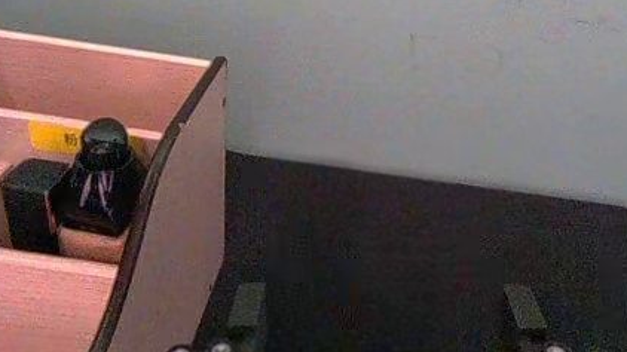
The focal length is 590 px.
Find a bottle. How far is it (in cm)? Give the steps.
Position in the image: (95, 198)
Endpoints: (81, 229), (127, 134)
Span in pixels = sqrt((127 - 81)^2 + (229 - 134)^2) = 106 px
True span: about 4.0 cm
Distance = focal length * true span / span in pixels = 590 * 4.0 / 106 = 22.3 cm
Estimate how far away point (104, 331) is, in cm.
18.9
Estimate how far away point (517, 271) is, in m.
0.387
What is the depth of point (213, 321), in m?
0.324
